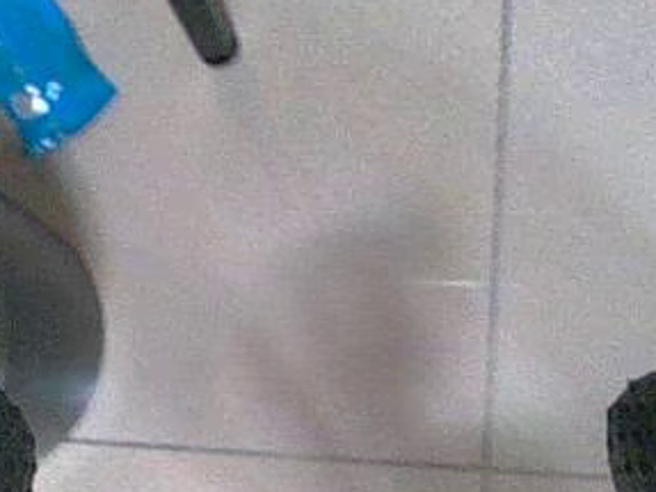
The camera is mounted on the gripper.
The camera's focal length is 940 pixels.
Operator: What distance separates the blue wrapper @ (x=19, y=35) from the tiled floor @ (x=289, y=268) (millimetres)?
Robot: About 228 mm
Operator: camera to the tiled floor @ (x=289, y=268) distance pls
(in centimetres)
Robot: About 59.2 cm
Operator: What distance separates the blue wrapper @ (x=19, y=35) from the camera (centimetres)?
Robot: About 59.5 cm
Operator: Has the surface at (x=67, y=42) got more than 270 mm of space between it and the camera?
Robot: Yes
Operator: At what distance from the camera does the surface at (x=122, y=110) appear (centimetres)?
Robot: About 61.4 cm
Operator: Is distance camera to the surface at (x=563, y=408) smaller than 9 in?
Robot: No
